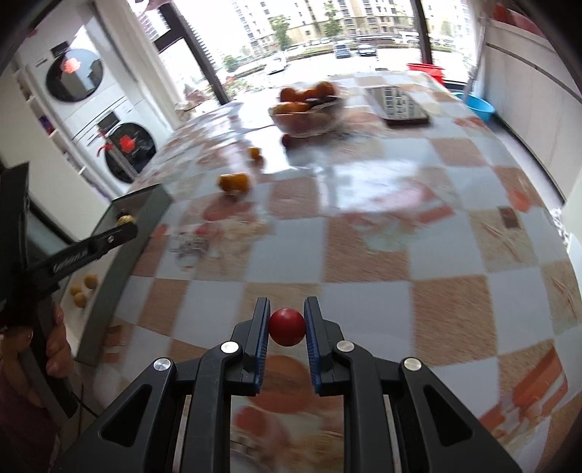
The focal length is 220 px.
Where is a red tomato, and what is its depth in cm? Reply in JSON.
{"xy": [286, 322], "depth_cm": 10.4}
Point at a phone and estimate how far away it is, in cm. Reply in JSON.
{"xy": [391, 102], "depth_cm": 27.4}
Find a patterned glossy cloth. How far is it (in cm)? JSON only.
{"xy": [421, 237], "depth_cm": 15.4}
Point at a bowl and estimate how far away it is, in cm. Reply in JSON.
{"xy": [314, 122], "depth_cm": 26.4}
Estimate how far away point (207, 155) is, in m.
0.37
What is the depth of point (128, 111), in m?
1.12
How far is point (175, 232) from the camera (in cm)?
26.7
